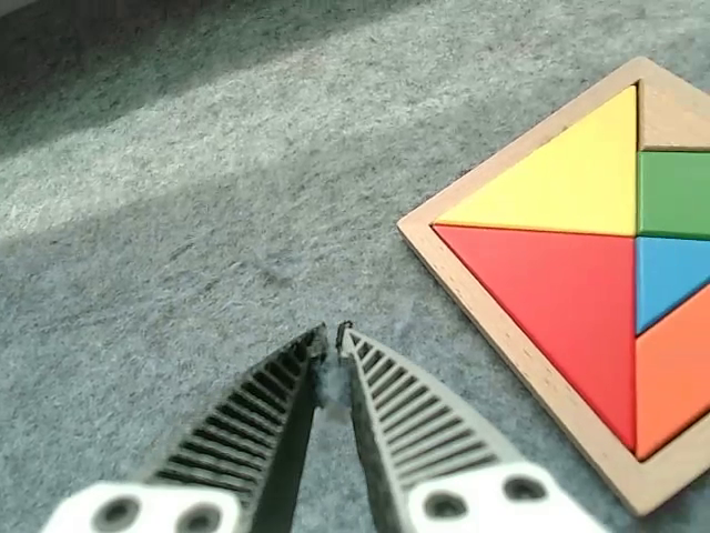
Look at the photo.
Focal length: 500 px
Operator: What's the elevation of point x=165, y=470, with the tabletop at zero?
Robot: 93 millimeters
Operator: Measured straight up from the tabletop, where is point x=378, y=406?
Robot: 71 millimeters
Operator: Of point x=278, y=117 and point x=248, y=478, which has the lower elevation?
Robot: Point x=278, y=117
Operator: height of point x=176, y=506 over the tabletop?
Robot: 99 millimeters
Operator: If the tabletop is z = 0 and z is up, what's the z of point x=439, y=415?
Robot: 72 millimeters
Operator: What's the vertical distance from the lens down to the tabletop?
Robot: 169 millimeters
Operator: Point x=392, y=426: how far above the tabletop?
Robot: 74 millimeters
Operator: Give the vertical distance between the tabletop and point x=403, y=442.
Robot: 77 millimeters
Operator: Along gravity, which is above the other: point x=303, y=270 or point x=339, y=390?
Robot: Point x=339, y=390
